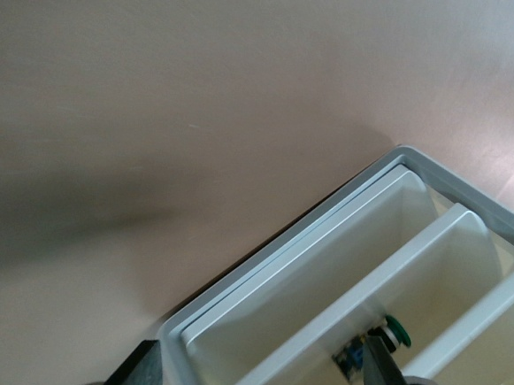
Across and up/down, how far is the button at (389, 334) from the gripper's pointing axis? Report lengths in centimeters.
11.9 right / 7.9 down
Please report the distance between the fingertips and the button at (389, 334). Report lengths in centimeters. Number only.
23.5
